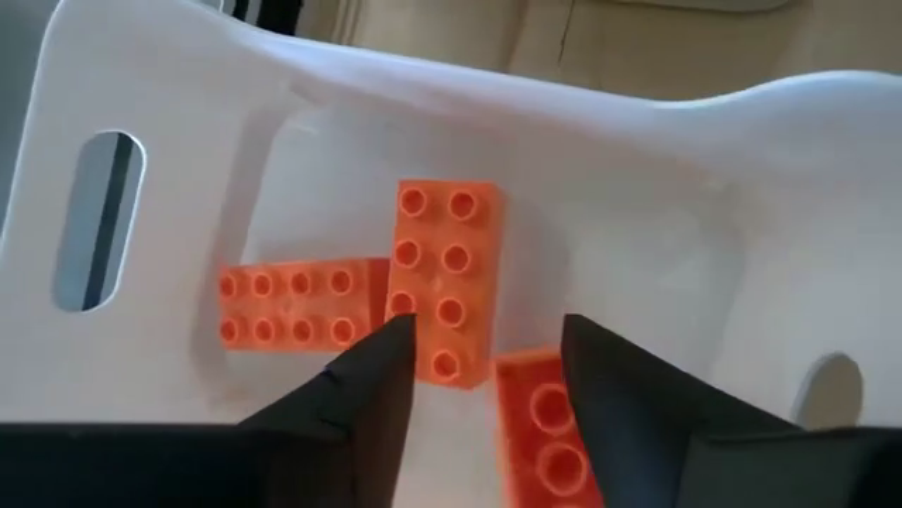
1. From the gripper's fingertips, which is farther away: the orange brick at pixel <546, 470> or the orange block at pixel <302, 305>? Format: JSON
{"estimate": "orange block"}
2. For the orange block at pixel <302, 305>, the stationary target, which direction must the white bin at pixel <706, 210> be moved horizontally in the image? Format: JSON
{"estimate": "left"}
3. The white bin at pixel <706, 210> won't move. To reach it, does the orange block at pixel <302, 305> go up or down in the image? Format: JSON
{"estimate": "up"}
